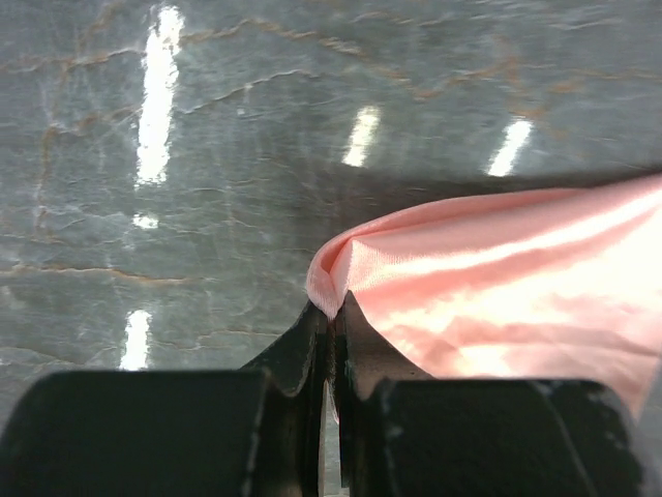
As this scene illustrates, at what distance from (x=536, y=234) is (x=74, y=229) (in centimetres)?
20.3

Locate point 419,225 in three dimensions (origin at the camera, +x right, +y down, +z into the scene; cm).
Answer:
(3.7, -1.1, 18.2)

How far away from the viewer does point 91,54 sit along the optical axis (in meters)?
0.136

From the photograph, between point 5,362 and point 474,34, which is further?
point 5,362

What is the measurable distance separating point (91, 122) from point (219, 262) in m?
0.073

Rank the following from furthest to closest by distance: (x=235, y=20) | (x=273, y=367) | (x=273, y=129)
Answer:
(x=273, y=129) → (x=235, y=20) → (x=273, y=367)

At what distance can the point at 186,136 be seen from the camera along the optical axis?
0.505ft

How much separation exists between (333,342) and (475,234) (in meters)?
0.108

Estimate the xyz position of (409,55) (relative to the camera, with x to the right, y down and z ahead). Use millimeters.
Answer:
(27, -73, 152)

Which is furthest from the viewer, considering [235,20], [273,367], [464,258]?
[464,258]

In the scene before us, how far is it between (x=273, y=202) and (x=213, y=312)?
6.4 cm

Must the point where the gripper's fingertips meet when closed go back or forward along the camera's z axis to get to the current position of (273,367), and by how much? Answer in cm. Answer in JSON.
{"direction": "back", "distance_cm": 6.8}

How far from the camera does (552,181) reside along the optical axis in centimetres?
18.9

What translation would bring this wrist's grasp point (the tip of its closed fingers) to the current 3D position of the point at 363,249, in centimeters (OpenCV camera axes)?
(1.3, -1.9, 2.6)

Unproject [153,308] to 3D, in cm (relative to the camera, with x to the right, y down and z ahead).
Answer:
(-8.6, 2.7, 18.9)

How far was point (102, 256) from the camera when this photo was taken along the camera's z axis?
0.173 meters

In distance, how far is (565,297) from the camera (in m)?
0.220

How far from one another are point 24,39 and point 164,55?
43 millimetres

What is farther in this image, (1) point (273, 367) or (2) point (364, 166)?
(2) point (364, 166)

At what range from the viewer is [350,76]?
0.152m

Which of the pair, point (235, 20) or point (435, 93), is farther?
point (435, 93)

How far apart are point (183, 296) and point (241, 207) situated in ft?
0.175

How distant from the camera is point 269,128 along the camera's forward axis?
0.157 m

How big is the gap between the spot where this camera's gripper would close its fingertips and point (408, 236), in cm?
5.1

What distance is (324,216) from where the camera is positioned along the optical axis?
179 millimetres

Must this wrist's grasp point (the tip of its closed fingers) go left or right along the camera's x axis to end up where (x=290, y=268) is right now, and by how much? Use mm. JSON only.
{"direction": "left", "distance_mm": 20}

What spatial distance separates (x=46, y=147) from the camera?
0.486 feet
